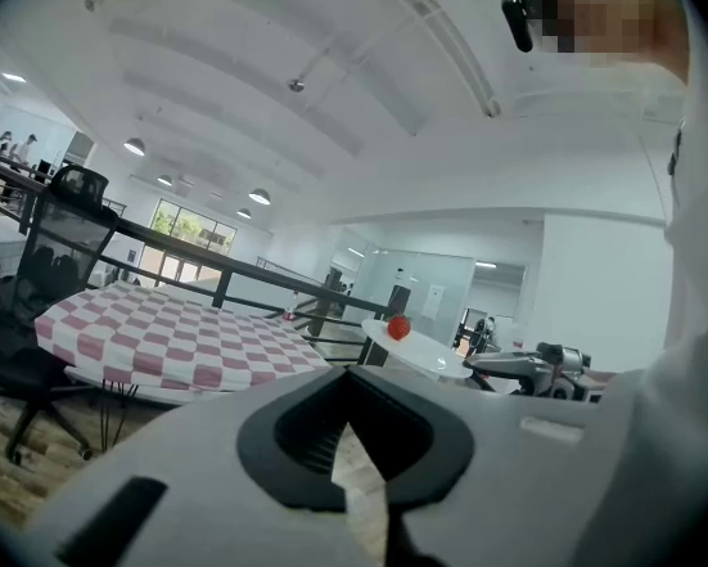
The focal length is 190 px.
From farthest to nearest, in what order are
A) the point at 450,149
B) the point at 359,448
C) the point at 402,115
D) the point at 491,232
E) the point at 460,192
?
1. the point at 491,232
2. the point at 402,115
3. the point at 450,149
4. the point at 460,192
5. the point at 359,448

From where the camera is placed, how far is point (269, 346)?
2.785ft

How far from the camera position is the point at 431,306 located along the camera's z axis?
406.3 centimetres

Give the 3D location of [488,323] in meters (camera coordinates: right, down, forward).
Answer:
(4.379, 1.321, 5.625)

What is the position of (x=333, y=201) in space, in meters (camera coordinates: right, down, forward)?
(-0.423, -1.736, 3.868)

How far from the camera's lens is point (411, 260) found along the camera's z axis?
4748mm

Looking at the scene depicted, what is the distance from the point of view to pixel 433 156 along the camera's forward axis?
2279mm

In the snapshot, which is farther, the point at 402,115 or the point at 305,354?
the point at 402,115

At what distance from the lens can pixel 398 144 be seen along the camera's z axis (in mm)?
2868

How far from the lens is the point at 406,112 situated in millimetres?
2313

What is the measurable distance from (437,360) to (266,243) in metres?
7.419

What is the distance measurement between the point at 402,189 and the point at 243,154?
4580 mm

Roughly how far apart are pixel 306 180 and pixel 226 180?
113.49 inches

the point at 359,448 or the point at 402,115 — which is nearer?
the point at 359,448

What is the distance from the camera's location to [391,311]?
7.142 ft

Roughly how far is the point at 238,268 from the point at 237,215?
685.0cm

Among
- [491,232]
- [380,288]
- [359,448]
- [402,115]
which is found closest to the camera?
[359,448]

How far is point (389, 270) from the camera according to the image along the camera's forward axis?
16.802 ft

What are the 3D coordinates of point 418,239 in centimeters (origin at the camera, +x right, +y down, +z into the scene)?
(162.9, -109.5, 473.0)

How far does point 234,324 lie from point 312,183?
5193 mm

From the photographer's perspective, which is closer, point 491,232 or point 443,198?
point 443,198

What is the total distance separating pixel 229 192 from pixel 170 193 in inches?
87.99

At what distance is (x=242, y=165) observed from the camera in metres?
4.395
